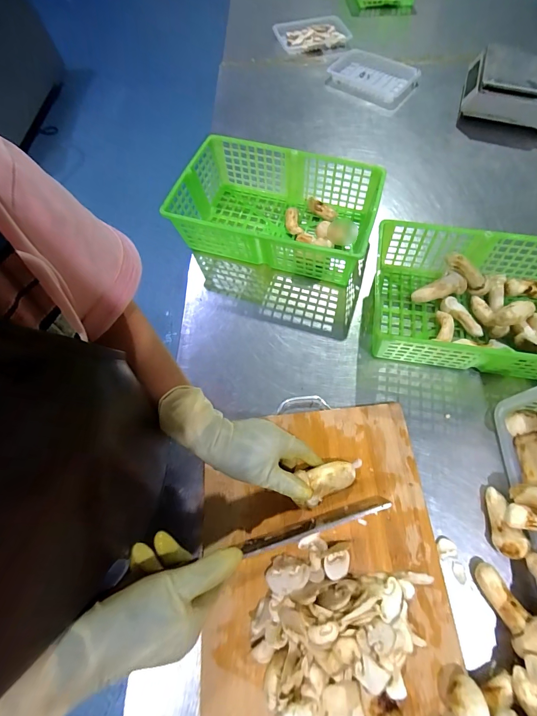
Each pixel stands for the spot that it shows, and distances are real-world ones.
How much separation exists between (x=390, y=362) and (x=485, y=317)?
0.172m

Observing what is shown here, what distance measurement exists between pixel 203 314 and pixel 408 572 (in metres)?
0.455

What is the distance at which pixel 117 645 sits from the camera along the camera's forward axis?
28.7cm

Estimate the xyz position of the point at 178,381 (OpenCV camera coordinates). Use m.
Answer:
(-0.099, 0.022, 0.407)

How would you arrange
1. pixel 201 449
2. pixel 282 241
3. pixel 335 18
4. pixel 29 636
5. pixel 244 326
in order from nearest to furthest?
pixel 29 636 < pixel 201 449 < pixel 282 241 < pixel 244 326 < pixel 335 18

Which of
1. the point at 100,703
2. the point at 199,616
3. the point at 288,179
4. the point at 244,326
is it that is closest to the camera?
the point at 199,616

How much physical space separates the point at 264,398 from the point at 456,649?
35.6cm

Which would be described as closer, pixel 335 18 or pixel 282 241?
pixel 282 241

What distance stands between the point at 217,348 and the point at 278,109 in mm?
611

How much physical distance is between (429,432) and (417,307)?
20.8cm

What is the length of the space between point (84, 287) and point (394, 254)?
0.477 metres

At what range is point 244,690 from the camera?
1.339 ft

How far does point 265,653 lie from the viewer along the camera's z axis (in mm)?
402

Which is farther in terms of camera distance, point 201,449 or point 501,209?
point 501,209

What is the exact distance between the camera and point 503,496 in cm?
44.5

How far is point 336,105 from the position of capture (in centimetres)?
77.8

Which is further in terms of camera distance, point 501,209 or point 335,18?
point 335,18

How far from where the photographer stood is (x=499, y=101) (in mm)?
676

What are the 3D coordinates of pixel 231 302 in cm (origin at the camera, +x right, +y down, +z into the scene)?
(-6.0, -10.0, 59.1)

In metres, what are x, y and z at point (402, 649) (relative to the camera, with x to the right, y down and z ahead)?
(0.140, 0.293, 0.379)

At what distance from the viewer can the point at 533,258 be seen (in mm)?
514

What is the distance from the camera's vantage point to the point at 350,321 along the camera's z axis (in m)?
0.566

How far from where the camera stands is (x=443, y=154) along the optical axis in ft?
2.296
